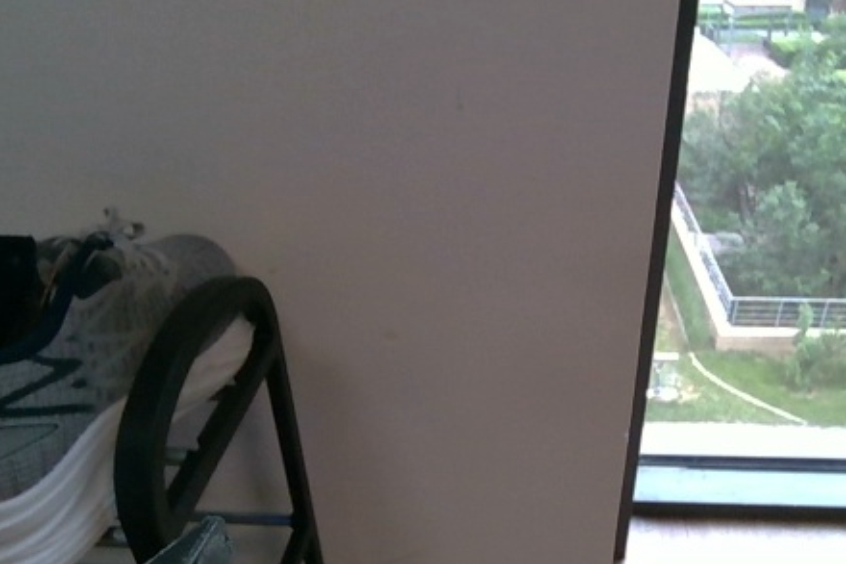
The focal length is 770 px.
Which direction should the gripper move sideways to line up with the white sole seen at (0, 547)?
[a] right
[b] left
b
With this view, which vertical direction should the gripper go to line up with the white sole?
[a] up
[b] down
b
